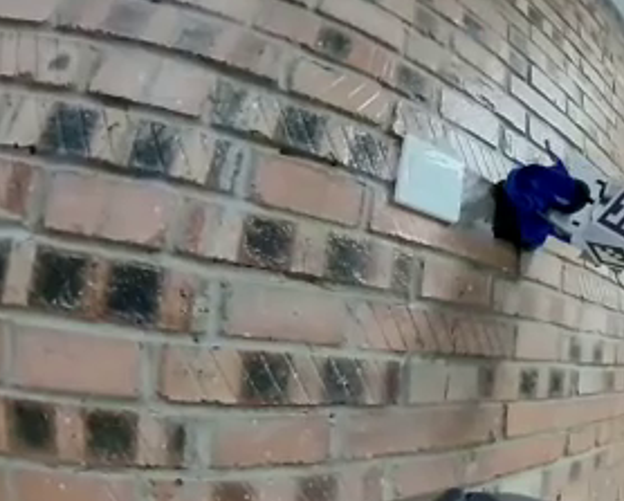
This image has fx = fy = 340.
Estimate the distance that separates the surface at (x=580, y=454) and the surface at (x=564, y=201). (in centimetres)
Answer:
I get 49.4 centimetres.
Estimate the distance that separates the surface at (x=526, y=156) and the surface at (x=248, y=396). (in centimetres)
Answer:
I get 51.3 centimetres.
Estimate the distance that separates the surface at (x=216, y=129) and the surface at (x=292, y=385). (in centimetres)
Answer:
I get 24.5 centimetres.
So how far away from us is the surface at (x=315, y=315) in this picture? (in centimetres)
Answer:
Around 33.2 centimetres.
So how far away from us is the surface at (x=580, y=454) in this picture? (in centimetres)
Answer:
Roughly 41.6 centimetres.
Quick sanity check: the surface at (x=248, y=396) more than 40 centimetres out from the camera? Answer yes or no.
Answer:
No.
